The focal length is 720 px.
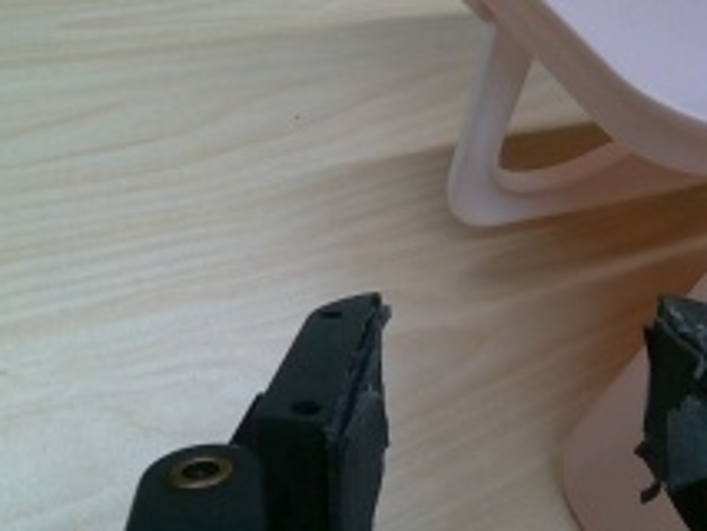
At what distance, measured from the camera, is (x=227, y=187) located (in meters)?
0.274

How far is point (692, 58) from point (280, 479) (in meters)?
0.211

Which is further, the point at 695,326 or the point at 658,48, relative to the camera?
the point at 658,48

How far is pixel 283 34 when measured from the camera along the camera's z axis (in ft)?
1.089

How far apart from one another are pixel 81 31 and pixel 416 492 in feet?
0.746

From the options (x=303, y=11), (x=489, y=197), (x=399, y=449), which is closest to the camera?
(x=399, y=449)

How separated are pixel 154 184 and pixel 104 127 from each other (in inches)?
1.28

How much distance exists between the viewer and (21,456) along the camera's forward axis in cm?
20.6

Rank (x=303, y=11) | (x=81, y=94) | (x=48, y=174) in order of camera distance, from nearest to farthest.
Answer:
(x=48, y=174)
(x=81, y=94)
(x=303, y=11)

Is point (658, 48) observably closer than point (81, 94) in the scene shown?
Yes

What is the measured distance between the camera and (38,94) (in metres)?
0.288

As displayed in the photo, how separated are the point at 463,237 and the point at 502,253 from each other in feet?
0.054

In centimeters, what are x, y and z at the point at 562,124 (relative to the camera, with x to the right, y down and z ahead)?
(9.7, -6.5, 32.8)

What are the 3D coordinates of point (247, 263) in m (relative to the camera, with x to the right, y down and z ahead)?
(-0.035, 0.000, 0.254)

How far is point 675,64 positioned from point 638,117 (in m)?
0.088

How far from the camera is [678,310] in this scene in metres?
0.095

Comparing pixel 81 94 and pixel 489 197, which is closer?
pixel 489 197

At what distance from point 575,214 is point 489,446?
0.383 feet

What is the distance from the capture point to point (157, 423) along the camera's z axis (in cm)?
21.6

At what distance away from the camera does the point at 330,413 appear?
0.246 feet

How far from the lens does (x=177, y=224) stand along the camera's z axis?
0.261 meters

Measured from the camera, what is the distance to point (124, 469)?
0.678ft

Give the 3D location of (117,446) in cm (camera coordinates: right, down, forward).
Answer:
(-6.5, 5.1, 21.0)
